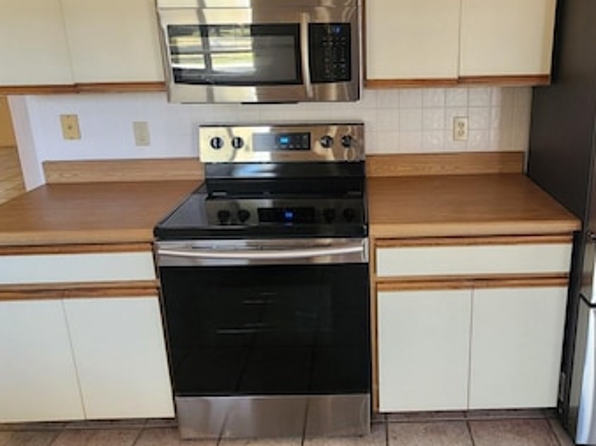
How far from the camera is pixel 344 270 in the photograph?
1595mm

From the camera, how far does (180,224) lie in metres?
1.65

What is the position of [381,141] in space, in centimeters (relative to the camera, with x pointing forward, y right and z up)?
(202, 40, 38)

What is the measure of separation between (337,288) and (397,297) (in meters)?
0.22

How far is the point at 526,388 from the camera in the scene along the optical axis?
1736 millimetres

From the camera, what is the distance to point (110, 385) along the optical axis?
75.7 inches

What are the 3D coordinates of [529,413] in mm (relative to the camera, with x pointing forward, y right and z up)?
(1879, 963, -764)

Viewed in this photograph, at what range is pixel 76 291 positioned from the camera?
69.7 inches

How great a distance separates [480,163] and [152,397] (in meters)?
1.65

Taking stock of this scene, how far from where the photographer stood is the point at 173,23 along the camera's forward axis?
5.38 feet

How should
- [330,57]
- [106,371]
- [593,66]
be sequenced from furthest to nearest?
[106,371] > [330,57] > [593,66]

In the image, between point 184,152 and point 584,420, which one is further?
point 184,152

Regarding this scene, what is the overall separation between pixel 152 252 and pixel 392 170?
41.3 inches

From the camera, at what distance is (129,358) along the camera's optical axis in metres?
1.86

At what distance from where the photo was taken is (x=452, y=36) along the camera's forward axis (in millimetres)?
1561

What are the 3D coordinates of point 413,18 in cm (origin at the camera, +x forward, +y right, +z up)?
(155, 44, 77)

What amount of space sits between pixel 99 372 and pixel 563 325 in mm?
1718

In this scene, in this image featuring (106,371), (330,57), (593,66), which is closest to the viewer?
(593,66)

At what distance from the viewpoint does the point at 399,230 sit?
1532 millimetres

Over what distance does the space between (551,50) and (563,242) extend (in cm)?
72

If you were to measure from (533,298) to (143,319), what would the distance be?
4.59 ft

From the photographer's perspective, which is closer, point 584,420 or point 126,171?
point 584,420
